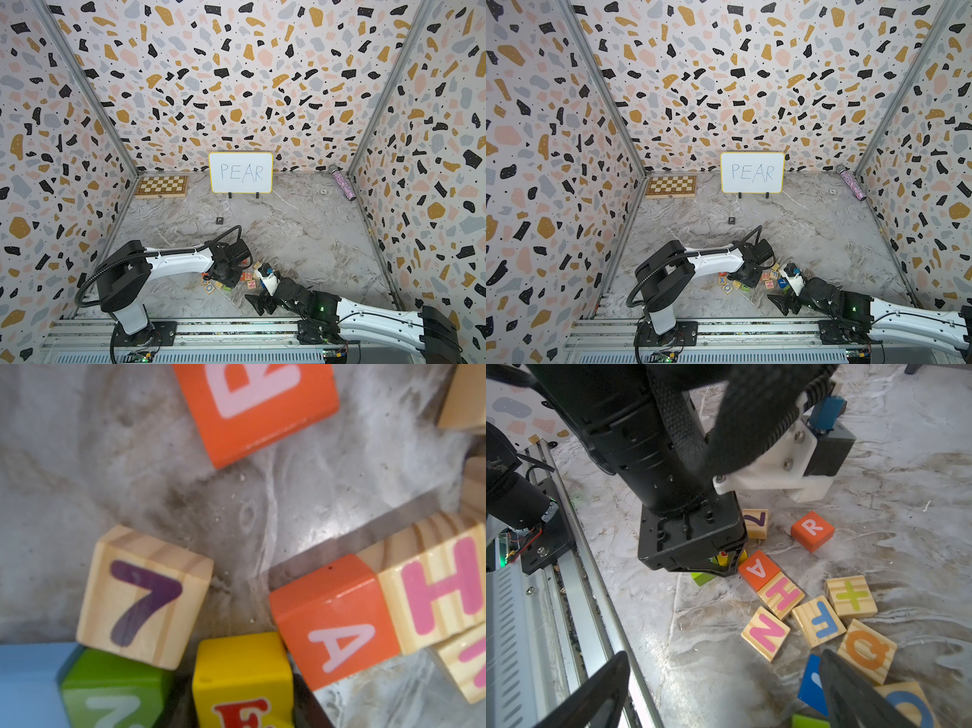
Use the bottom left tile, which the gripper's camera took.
* **claw tip to the yellow block located at (243, 694) distance:** 2.4 cm.
